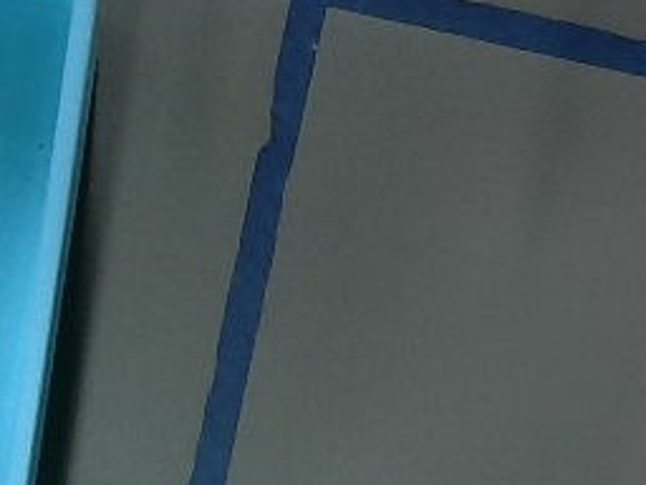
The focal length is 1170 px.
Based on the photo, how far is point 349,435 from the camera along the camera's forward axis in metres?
0.33

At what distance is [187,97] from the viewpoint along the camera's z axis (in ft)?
1.07

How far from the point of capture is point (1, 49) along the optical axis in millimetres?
319

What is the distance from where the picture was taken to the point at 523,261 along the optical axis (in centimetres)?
33.6

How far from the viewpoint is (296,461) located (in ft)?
1.09

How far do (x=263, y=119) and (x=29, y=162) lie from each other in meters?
0.07

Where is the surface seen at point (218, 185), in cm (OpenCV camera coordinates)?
(-2.9, -1.6, 32.7)

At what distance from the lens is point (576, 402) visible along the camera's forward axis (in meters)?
0.34

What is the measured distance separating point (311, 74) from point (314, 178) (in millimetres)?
29

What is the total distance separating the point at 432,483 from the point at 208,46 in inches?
5.49

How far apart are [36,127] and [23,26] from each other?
2.7 cm

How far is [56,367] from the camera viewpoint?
32.3 cm

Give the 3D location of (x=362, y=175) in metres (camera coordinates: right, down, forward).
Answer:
(0.011, -0.019, 0.331)

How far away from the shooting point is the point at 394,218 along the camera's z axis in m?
0.33

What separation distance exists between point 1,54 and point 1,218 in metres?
0.04

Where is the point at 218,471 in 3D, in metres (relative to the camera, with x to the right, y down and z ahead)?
(-0.030, 0.065, 0.329)

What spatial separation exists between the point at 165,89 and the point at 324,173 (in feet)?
0.16

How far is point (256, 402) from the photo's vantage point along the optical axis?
1.082 ft
